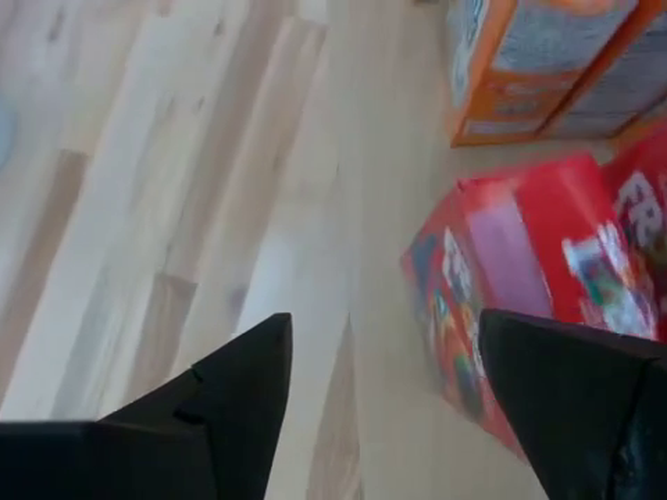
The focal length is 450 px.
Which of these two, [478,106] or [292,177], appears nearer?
[478,106]

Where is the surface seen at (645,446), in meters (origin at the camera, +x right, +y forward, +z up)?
(0.039, 0.054, -0.024)

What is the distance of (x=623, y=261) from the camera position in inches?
4.25

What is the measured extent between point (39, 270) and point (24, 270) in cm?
1.4

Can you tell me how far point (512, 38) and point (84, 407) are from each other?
0.409 meters

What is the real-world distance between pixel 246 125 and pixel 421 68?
212 mm

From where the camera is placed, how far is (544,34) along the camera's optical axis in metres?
0.137

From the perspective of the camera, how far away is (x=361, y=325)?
22.9 centimetres

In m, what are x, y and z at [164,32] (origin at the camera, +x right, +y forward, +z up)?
(-0.166, 0.444, 0.214)

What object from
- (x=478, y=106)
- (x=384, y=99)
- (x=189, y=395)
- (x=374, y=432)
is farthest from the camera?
(x=384, y=99)

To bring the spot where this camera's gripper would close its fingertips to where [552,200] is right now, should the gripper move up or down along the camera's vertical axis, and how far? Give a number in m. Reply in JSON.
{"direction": "up", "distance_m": 0.033}

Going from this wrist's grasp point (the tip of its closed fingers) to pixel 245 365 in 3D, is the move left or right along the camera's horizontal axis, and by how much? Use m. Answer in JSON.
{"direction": "left", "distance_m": 0.027}

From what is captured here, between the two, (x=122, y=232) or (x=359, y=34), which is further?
(x=122, y=232)

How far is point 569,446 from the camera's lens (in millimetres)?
70

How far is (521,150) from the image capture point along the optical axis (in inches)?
9.42

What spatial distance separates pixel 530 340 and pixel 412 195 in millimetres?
165

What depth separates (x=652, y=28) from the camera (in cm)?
14.5

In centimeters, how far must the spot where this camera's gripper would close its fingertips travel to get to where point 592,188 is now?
6.5

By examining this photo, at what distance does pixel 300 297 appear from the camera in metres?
0.385

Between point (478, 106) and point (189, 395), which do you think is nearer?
point (189, 395)

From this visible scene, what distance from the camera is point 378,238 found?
237 millimetres

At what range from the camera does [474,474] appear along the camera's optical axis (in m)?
0.211

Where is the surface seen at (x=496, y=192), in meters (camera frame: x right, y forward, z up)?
(0.044, 0.120, 0.016)

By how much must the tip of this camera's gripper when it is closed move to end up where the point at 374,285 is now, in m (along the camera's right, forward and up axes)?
(0.009, 0.123, 0.002)

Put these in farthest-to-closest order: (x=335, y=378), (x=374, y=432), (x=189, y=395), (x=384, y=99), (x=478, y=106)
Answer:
(x=335, y=378), (x=384, y=99), (x=374, y=432), (x=478, y=106), (x=189, y=395)

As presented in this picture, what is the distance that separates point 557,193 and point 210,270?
0.326 m

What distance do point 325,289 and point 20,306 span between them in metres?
0.270
